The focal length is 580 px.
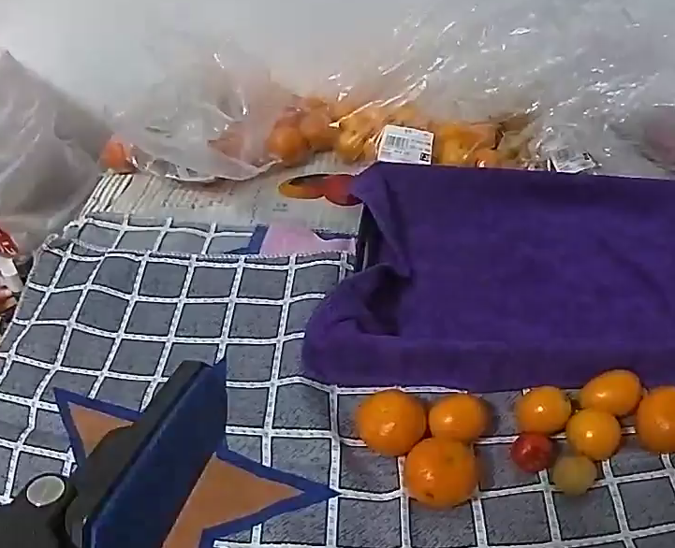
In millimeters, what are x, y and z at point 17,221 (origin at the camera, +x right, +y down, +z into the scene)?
(-368, -46, 581)

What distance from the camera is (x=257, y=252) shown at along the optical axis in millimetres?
477

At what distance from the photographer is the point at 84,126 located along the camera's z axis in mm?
686

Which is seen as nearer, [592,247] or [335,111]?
[592,247]

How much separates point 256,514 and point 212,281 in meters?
0.200

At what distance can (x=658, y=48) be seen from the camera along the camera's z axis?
411 mm

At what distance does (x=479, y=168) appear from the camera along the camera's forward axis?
1.611 ft

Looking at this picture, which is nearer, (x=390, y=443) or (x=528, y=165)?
(x=390, y=443)

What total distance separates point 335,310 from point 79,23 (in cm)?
49.6

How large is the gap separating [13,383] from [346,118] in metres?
0.400

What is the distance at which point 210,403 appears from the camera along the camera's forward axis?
0.360 ft

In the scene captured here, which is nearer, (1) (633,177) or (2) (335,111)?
(1) (633,177)

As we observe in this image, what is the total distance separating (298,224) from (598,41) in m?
0.323

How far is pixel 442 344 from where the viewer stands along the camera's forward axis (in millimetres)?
354

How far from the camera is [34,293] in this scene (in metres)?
0.445

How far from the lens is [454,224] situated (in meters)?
0.488

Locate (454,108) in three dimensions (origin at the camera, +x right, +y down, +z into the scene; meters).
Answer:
(0.112, -0.162, 0.539)

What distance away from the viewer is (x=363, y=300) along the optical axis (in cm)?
38.5

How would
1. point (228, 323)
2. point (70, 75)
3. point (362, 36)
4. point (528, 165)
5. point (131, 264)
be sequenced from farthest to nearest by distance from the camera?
point (70, 75) → point (362, 36) → point (528, 165) → point (131, 264) → point (228, 323)

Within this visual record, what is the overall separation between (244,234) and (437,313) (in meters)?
0.180

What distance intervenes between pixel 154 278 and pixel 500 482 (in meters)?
0.303

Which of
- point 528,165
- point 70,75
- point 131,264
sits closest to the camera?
point 131,264

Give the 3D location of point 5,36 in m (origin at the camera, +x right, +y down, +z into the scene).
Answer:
(-0.446, -0.277, 0.609)
